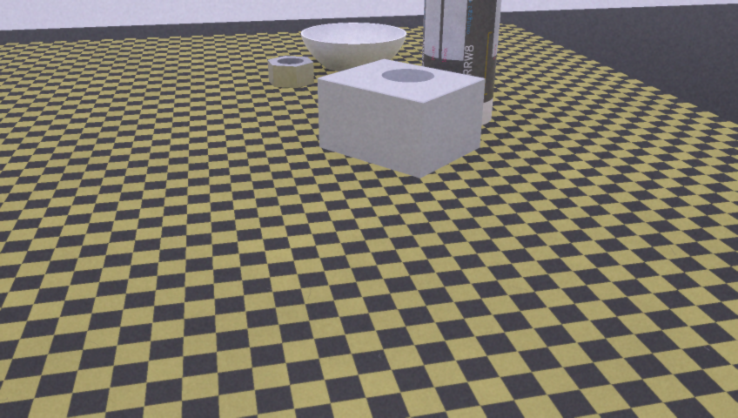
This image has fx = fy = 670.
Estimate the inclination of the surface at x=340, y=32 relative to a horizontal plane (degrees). Approx. 65 degrees
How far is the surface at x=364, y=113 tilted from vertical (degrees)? Approx. 0 degrees
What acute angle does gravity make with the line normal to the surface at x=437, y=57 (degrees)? Approx. 90 degrees
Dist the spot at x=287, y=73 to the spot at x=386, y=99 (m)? Approx. 0.178m
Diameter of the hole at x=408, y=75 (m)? Approx. 0.031m
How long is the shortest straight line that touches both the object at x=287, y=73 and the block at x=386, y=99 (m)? Approx. 0.103m
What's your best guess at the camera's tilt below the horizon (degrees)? Approx. 26 degrees
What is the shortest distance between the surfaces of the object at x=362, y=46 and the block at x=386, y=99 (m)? Approx. 0.113m
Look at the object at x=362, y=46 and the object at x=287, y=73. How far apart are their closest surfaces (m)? Approx. 0.015m
